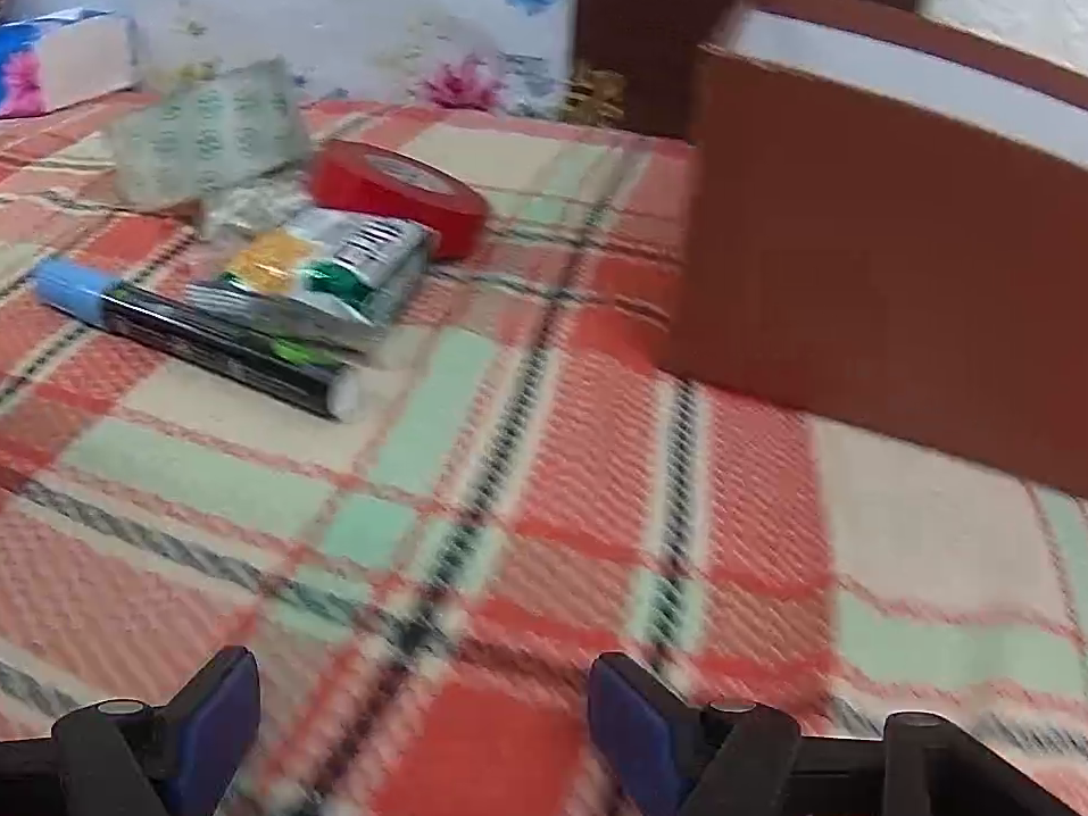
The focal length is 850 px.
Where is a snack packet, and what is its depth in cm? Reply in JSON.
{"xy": [325, 277], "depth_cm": 25.4}
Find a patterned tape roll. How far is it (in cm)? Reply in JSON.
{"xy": [451, 213], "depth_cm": 30.2}
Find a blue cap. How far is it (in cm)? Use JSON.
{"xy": [73, 290], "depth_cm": 26.7}
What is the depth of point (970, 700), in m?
0.154
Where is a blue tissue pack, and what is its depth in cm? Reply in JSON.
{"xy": [35, 67], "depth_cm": 47.3}
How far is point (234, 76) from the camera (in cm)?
30.6
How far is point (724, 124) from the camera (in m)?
0.200
